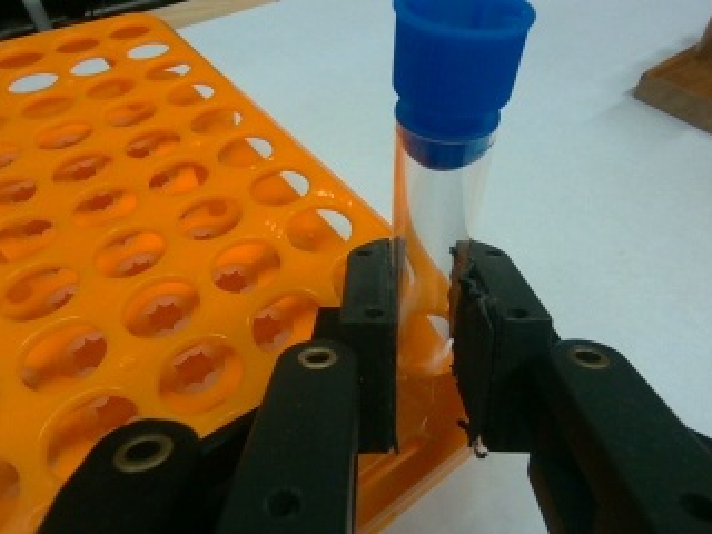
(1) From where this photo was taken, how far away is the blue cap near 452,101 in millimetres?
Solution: 52
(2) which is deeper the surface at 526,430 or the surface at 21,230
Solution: surface at 21,230
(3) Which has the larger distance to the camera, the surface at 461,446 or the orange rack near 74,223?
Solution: orange rack near 74,223
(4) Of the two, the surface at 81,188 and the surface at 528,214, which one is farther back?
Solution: surface at 528,214
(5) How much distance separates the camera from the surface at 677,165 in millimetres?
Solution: 229
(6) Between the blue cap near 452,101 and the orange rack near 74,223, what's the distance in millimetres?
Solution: 126
